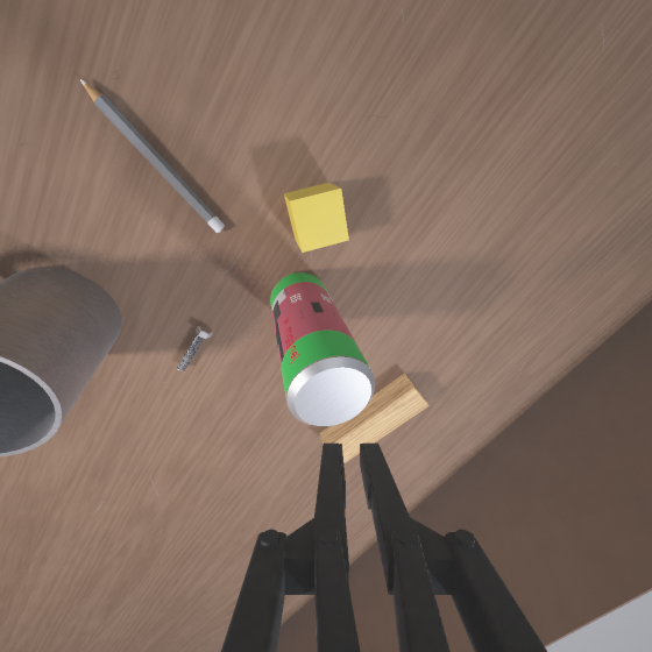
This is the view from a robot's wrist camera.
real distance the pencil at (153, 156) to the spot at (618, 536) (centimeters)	67.3
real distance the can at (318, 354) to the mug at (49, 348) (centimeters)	15.4
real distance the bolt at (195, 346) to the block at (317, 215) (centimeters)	16.0
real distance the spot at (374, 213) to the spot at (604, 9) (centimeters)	21.5
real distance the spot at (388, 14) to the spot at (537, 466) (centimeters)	62.3
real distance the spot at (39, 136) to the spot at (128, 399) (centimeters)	22.2
